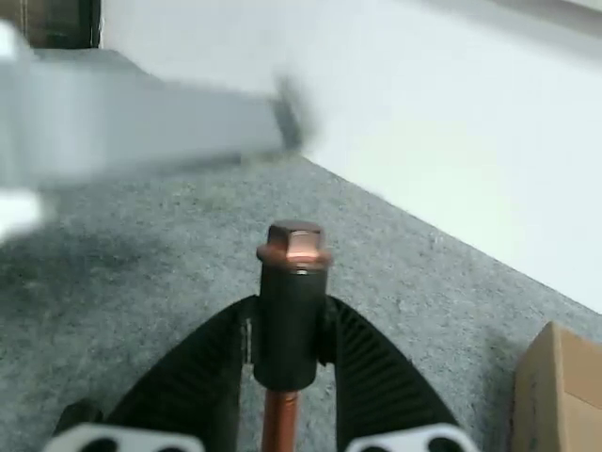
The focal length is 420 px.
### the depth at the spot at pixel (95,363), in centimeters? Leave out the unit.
23.2

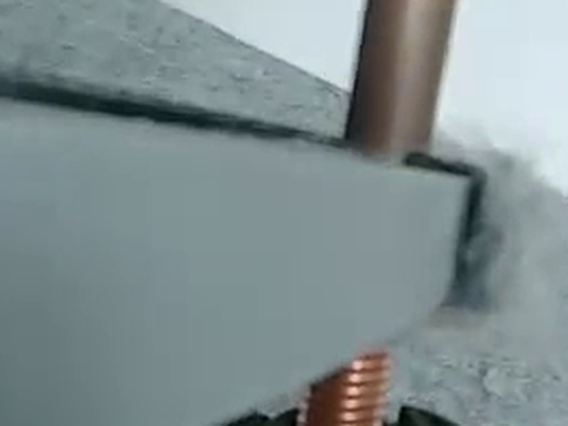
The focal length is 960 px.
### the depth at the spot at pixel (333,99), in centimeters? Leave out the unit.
49.2

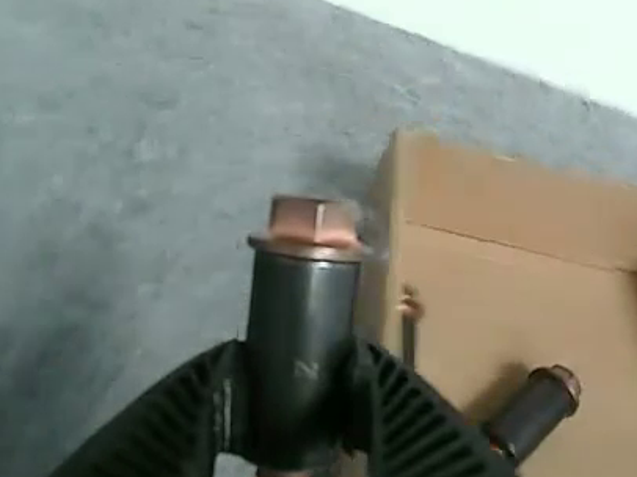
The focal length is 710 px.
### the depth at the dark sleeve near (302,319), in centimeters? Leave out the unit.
11.9

